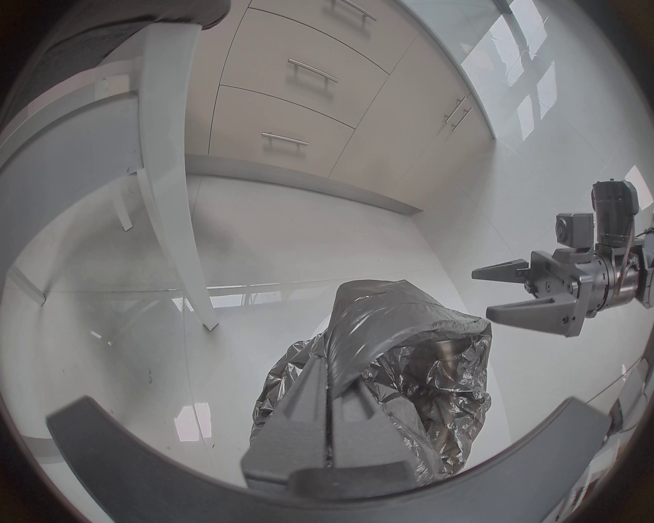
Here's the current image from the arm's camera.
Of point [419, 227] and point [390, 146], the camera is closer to point [390, 146].
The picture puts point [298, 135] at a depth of 19.6 in.
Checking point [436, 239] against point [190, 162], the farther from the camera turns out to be point [436, 239].
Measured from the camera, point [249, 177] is 24.7 in away.
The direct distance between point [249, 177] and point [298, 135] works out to 10.4 in.
